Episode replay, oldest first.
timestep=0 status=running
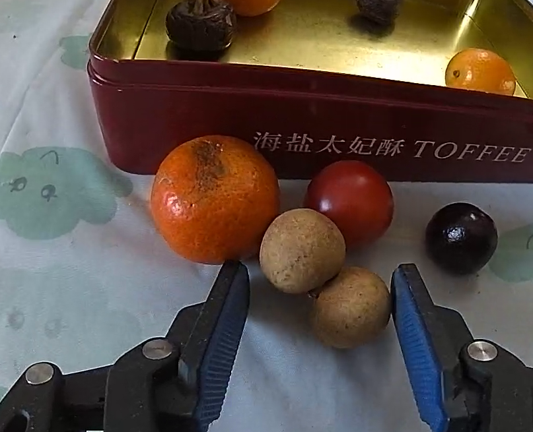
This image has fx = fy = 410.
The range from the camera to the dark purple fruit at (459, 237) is 13.2 centimeters.
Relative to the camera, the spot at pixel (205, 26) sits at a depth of 18.2 centimeters.
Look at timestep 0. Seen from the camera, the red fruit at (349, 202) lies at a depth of 12.8 centimeters.
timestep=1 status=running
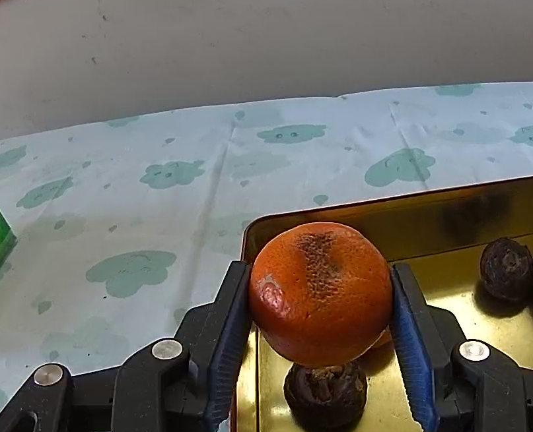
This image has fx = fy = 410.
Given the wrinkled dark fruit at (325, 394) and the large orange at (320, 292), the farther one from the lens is the wrinkled dark fruit.
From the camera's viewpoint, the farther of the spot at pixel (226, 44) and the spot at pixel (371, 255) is the spot at pixel (226, 44).
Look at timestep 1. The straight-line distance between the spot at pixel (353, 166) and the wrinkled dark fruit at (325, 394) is 22.0 centimeters.
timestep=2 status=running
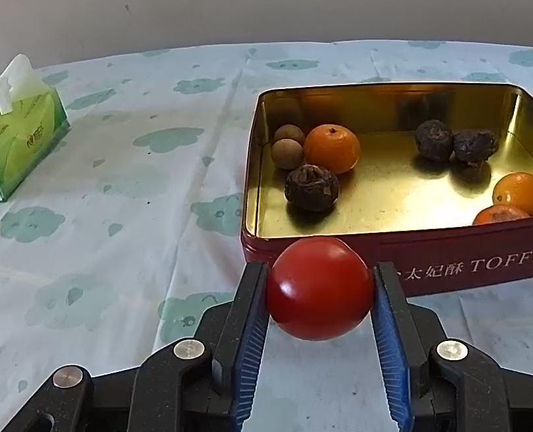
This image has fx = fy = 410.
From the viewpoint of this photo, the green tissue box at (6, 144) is 32.6 centimeters away.
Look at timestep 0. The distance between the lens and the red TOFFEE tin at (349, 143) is 14.5 centimeters.
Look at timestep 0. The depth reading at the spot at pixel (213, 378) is 8.9 centimeters.
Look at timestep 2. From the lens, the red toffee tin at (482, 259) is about 19.9 centimeters away.
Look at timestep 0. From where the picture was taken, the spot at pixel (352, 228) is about 13.0 centimeters away.
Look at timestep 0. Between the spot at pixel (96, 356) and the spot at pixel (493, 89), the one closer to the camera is the spot at pixel (96, 356).
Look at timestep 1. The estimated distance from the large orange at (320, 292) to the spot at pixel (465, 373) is 4.2 centimeters.
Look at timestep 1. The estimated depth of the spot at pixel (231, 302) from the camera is 10.3 centimeters.
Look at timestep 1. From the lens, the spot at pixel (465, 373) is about 7.2 centimeters away.
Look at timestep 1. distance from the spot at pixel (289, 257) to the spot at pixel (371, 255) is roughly 2.3 centimeters
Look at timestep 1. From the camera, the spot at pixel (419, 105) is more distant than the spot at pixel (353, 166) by 7.0 centimeters.
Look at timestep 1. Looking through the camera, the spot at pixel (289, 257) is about 10.9 centimeters away.
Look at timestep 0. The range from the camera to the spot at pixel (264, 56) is 20.3 centimeters.
